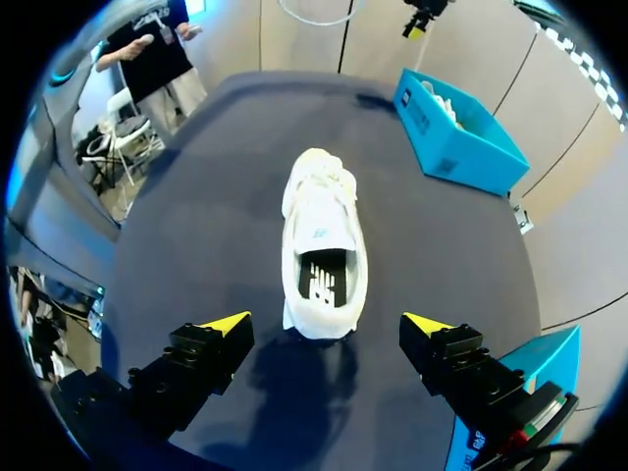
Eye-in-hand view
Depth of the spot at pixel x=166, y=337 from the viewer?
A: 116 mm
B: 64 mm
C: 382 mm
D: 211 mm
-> D
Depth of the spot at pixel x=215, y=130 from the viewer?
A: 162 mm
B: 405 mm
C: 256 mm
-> B
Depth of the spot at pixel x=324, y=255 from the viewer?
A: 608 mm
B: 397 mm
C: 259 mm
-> C
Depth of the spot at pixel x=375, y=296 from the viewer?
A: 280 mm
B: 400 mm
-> A
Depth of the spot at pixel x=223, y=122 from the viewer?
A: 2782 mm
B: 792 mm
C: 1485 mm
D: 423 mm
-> D
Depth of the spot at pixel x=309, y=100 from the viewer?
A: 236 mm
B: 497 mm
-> B
